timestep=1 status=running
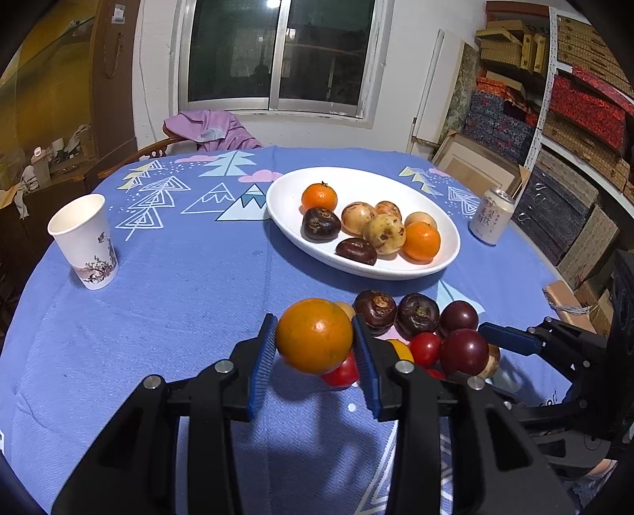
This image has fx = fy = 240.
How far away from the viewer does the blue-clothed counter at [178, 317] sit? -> about 7.3 in
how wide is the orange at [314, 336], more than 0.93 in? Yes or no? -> yes
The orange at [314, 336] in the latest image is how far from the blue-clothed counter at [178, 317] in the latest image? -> about 5.7 in
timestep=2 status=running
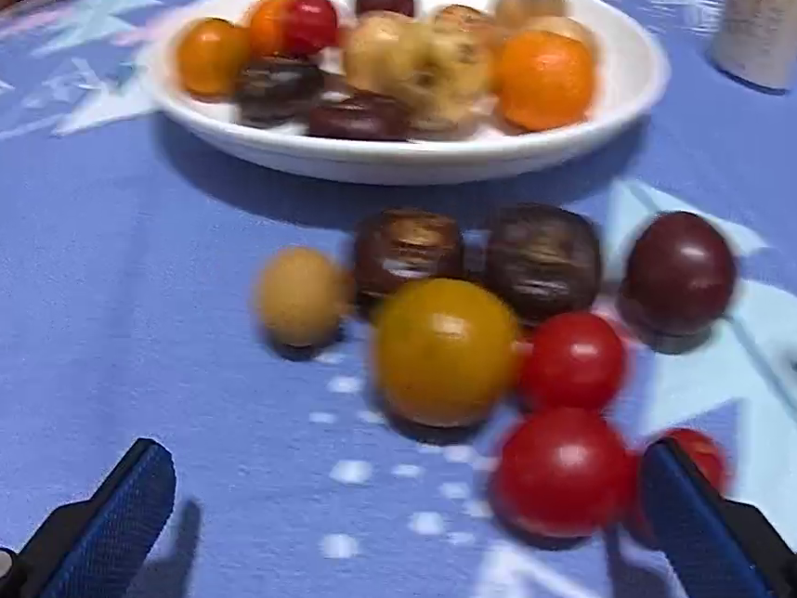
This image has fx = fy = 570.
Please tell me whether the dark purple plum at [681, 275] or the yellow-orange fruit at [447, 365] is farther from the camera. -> the dark purple plum
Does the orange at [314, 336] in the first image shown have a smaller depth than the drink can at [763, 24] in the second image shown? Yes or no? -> yes
